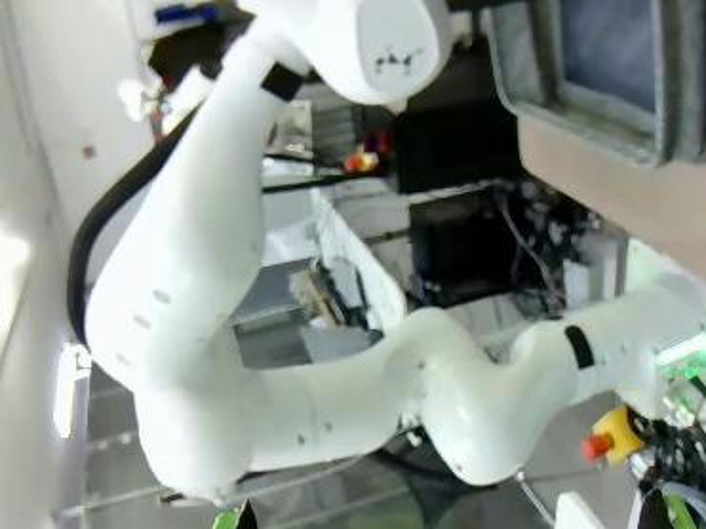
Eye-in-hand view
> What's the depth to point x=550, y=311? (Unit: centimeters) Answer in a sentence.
Looking through the camera, point x=550, y=311 is about 281.7cm away.
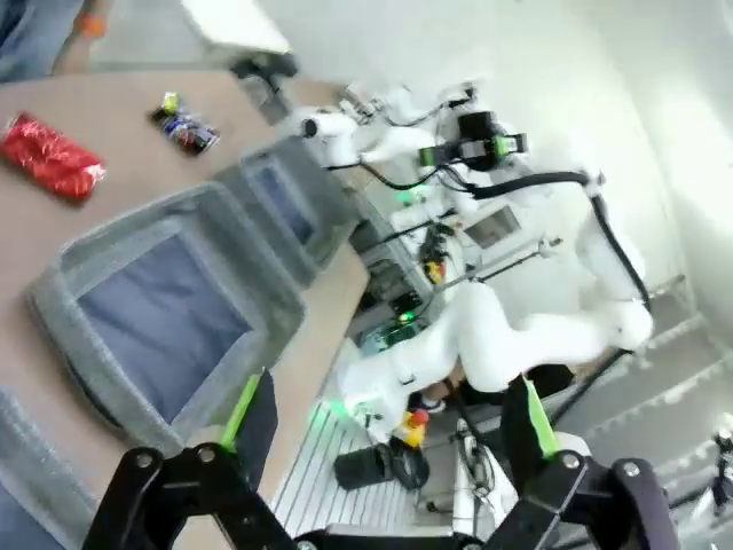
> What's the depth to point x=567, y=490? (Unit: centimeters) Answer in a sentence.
Looking through the camera, point x=567, y=490 is about 9.0cm away.
